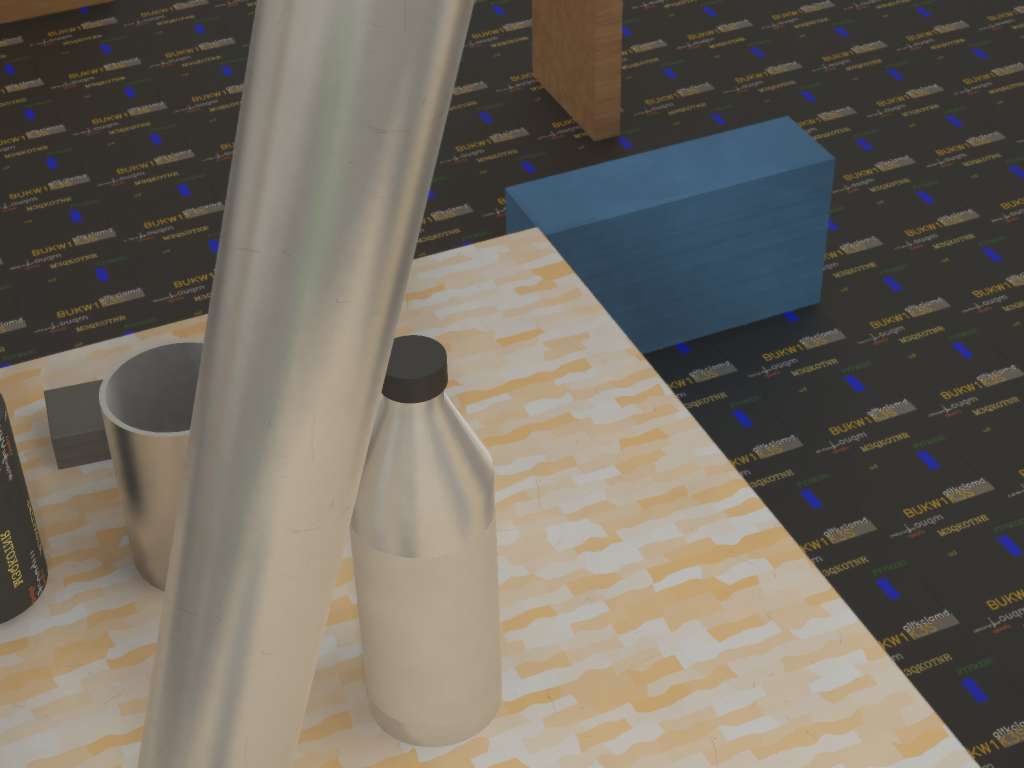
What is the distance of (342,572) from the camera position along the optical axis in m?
0.941

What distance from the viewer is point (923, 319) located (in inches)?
96.53

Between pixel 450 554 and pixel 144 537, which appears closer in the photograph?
pixel 450 554

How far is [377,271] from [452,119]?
2.557m

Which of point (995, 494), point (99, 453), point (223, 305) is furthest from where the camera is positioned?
point (995, 494)

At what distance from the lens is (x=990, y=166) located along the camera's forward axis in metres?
2.756

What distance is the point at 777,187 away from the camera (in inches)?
91.43

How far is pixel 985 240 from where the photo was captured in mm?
2599

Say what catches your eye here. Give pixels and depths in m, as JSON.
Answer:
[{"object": "bottle", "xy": [427, 559], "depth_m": 0.769}]

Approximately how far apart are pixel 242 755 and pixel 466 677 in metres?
0.359

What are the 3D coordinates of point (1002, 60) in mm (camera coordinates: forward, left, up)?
(3018, -835, 551)

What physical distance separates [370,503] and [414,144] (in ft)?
1.355

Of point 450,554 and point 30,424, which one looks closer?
point 450,554

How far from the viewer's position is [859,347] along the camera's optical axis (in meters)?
2.406

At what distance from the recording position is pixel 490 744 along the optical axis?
0.848 meters

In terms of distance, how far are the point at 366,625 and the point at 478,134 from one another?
2.111m

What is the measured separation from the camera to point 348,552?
0.952 meters

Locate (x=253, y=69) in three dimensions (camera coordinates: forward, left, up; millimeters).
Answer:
(359, 52, 64)
